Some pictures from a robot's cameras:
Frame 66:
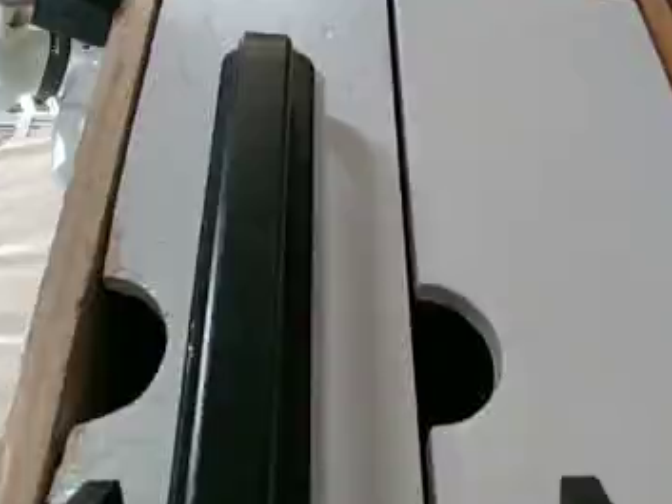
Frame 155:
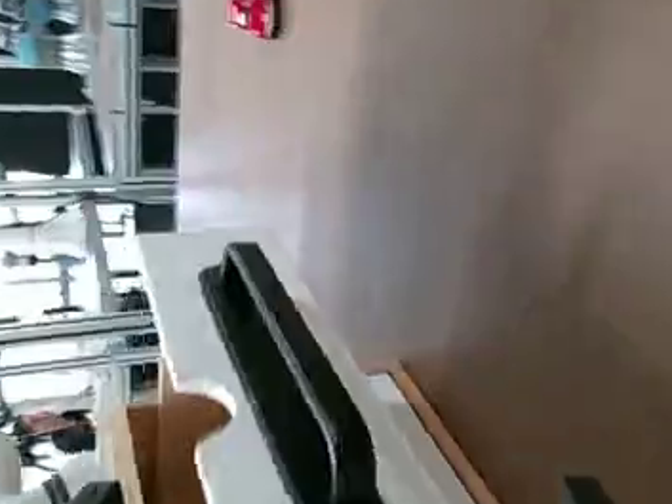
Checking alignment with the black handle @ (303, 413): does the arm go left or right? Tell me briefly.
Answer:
Looks like left.
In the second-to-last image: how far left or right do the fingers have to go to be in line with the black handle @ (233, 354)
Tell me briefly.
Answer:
2.2 cm left.
